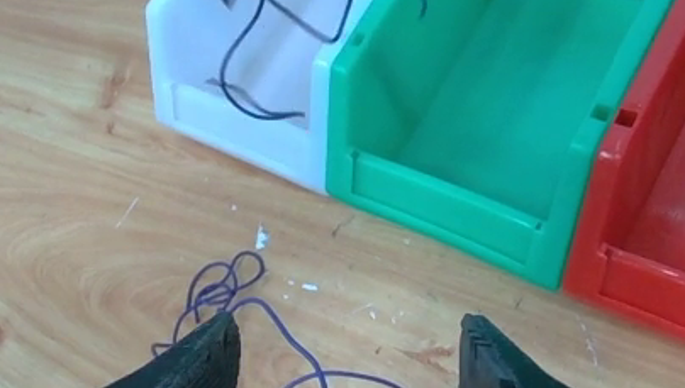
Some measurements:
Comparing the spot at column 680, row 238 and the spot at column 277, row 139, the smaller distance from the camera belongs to the spot at column 680, row 238.
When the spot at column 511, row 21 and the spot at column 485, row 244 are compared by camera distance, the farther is the spot at column 511, row 21.
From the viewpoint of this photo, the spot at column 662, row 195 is 12.7 inches away.
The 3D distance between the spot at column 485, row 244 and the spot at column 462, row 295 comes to 1.6 inches.
